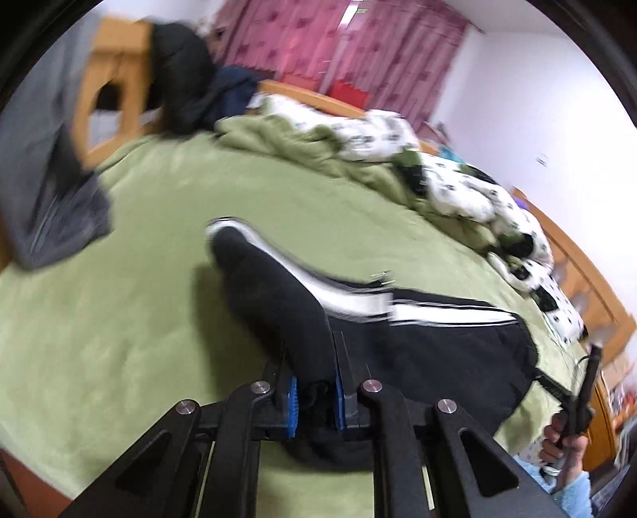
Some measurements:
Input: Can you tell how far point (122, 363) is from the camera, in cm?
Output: Close to 16.2 cm.
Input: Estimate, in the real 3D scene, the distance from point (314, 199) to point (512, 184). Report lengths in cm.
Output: Around 173.0 cm.
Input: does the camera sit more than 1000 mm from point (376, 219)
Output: no
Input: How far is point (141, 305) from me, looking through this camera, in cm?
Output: Around 21.6 cm.
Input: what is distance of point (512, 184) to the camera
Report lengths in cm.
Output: I'd say 129.8 cm.
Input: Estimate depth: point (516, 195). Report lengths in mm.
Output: I'd say 1211 mm.
